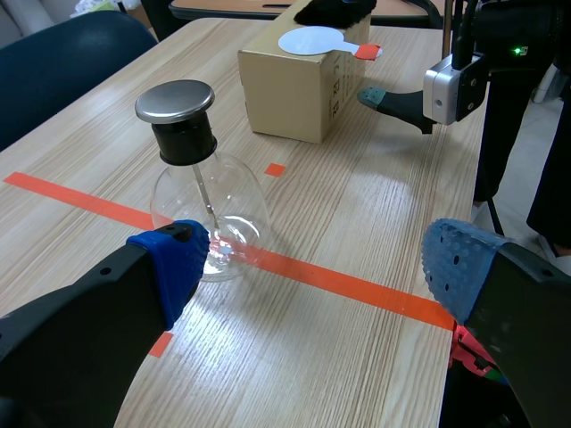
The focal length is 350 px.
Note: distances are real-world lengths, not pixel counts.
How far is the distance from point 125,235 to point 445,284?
1.058ft

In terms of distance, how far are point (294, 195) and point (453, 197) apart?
157 mm

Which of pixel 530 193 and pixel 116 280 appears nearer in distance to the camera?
pixel 116 280

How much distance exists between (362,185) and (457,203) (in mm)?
93

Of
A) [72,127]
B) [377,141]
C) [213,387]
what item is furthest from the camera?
[72,127]

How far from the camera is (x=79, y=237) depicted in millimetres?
355

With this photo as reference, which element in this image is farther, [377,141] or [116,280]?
[377,141]

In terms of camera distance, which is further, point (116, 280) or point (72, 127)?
point (72, 127)

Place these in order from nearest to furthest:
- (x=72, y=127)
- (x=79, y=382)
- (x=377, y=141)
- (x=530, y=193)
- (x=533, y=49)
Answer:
(x=79, y=382) < (x=533, y=49) < (x=377, y=141) < (x=72, y=127) < (x=530, y=193)

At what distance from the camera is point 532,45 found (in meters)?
0.277

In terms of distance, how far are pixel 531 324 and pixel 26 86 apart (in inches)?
27.83

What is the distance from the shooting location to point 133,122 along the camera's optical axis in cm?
49.2

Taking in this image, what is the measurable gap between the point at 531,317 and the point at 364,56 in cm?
32.6

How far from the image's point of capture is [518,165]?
141.5 centimetres

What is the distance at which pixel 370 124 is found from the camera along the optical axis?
1.419 feet

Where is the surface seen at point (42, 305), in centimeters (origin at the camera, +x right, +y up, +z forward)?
(-4.9, -1.7, 6.9)

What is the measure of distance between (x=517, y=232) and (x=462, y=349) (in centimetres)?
116.0

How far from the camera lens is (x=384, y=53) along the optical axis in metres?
0.546

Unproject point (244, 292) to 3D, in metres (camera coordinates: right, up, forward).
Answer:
(-0.037, -0.059, 0.296)

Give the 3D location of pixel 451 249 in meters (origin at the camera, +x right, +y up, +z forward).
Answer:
(0.049, -0.008, 0.105)

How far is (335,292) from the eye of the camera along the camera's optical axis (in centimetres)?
28.7

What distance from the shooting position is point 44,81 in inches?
22.25

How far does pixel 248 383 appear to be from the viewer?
24.7 cm
